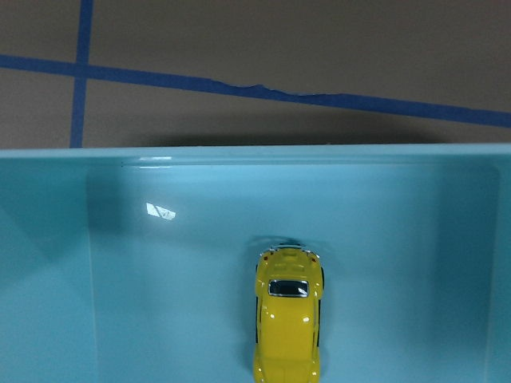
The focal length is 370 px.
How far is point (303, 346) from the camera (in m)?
0.232
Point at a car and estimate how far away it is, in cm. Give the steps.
Position in the image: (290, 277)
Endpoints: (256, 313), (319, 314)
Size in the image = sqrt((319 - 256)**2 + (314 - 313)**2) = 63 px
True size ~ 4.1 cm
Depth = focal length * true size / size in the image = 370 * 4.1 / 63 = 24.1 cm
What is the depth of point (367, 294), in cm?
26.9
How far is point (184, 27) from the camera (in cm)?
27.3
